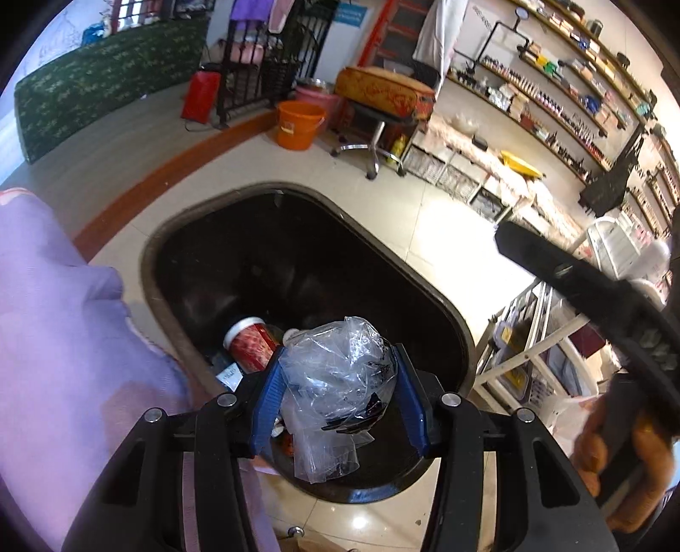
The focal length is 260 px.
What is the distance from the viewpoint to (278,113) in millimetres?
1321

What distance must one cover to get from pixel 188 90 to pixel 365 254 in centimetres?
173.3

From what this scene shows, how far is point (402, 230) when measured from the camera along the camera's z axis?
51.78 inches

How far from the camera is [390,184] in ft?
5.115

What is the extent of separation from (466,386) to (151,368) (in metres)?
0.251

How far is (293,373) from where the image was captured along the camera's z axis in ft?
0.348

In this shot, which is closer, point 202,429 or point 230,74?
point 202,429

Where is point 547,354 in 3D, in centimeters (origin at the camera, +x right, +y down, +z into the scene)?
(58.4, 19.6, 55.2)

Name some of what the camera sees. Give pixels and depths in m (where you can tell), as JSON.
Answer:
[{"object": "dark trash bin", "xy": [442, 306], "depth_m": 0.247}, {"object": "crumpled clear plastic bag", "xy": [340, 382]}, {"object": "purple flowered cloth", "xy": [64, 340]}, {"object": "red cup", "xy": [249, 346], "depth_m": 0.386}]

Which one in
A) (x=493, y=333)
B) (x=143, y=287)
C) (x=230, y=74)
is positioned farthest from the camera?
(x=230, y=74)

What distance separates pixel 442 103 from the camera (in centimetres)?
149.3

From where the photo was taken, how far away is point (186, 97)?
43.54 inches

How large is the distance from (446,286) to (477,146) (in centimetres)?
111.5

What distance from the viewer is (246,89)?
116.4 cm

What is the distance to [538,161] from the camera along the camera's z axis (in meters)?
1.422

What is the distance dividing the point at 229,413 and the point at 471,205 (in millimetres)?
2047

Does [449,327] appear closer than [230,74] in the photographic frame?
Yes

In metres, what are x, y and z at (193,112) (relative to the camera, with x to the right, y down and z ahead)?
(-0.926, -1.082, 1.167)
